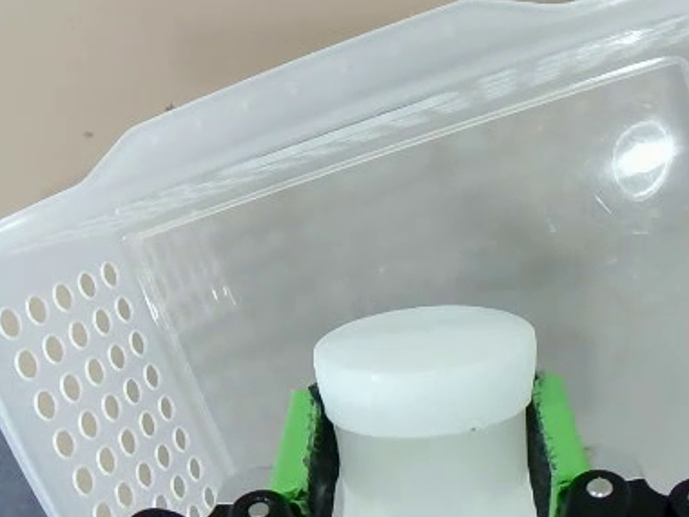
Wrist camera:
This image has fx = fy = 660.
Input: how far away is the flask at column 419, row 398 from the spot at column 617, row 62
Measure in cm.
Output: 10.7 cm
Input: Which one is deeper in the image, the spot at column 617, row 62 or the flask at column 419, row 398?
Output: the spot at column 617, row 62
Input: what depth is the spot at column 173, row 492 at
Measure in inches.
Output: 7.8 in
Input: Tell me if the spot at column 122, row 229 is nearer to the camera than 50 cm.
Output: yes
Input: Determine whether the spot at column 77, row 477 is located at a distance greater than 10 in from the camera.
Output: no
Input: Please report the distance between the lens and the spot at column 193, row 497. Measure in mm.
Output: 206 mm
